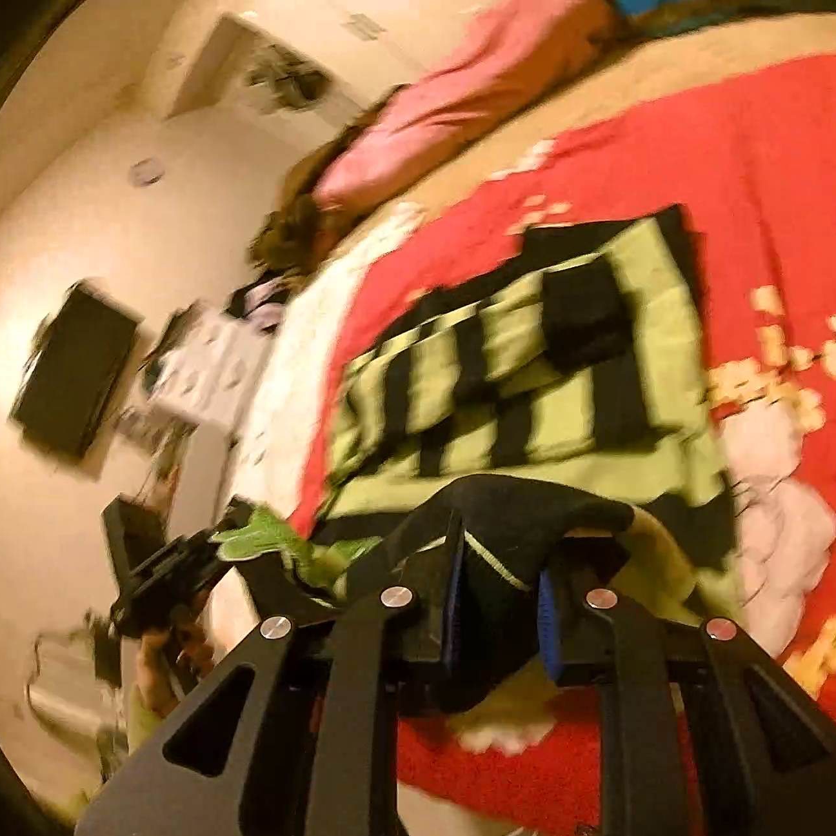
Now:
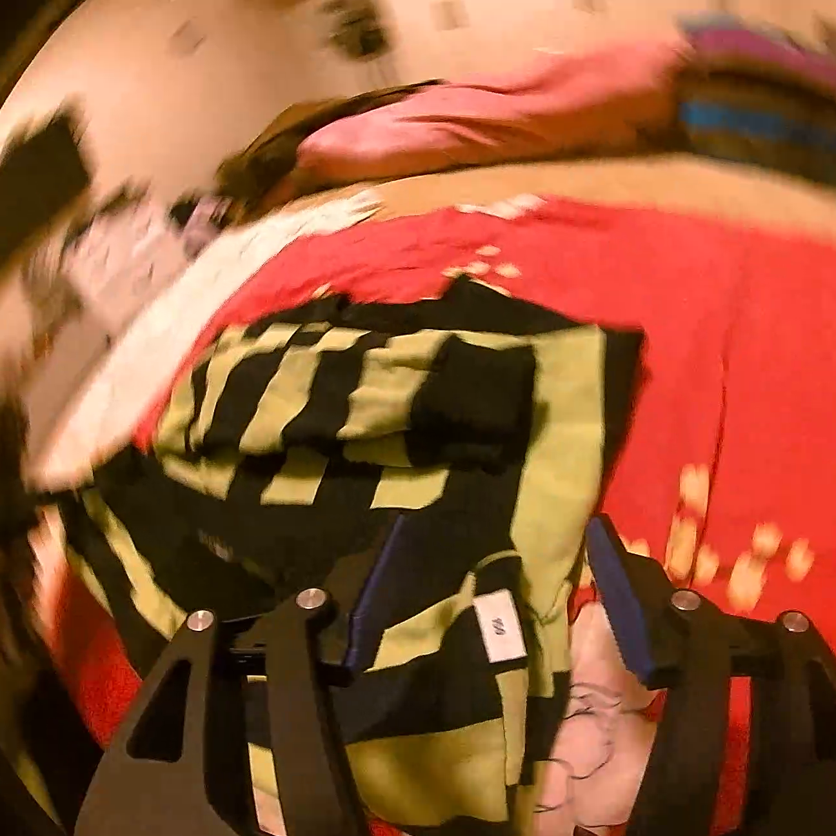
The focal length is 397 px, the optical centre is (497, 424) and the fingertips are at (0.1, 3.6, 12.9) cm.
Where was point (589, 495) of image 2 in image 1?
[694, 337]
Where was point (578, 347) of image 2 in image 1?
[640, 238]
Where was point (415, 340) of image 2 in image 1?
[517, 287]
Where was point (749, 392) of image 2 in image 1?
[785, 214]
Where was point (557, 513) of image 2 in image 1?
[676, 360]
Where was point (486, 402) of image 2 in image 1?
[597, 302]
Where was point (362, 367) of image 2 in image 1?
[484, 325]
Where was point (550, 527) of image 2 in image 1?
[674, 372]
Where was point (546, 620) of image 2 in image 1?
[693, 436]
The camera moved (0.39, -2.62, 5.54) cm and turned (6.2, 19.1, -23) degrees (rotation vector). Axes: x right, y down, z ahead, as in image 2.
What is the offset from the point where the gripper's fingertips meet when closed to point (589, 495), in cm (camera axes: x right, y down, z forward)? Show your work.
Match in image 1: (694, 337)
Lens distortion: noticeable, but triangulation still works here
Without the rotation = (694, 337) rotated by (-6.2, -19.1, 23) degrees = (557, 437)
Disparity in y = 437 - 495 = -58 px
Pixels from centre = 437 - 424 = 13 px
Depth = (focal length * move down - pixels from centre * move ahead) / disparity = (397 * (-2.62) - 13 * 5.54) / (-58) = (-1040.14 - 72.02) / (-58) = -1112.16 / (-58) = 19.2 cm
Right of the camera ≈ 4.5 cm
Down from the camera ≈ 3.6 cm
From the fingertips = (right, down, depth) - fingertips = (4.5, 3.6, 19.2) - (0.1, 3.6, 12.9) = (4.4, 0.0, 6.3) cm
Would closing now pinch that exact spot? no
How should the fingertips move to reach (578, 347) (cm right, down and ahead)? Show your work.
Match in image 1: (640, 238)
Lens distortion: too large to triangulate
Depth ≈ 22.9 cm
Right of the camera ≈ 4.8 cm
Down from the camera ≈ -4.6 cm
From the fingertips = (right, down, depth) - fingertips = (4.8, -4.6, 22.9) - (0.1, 3.6, 12.9) = (4.7, -8.2, 10.0) cm
Would closing now pinch that exact spot? no
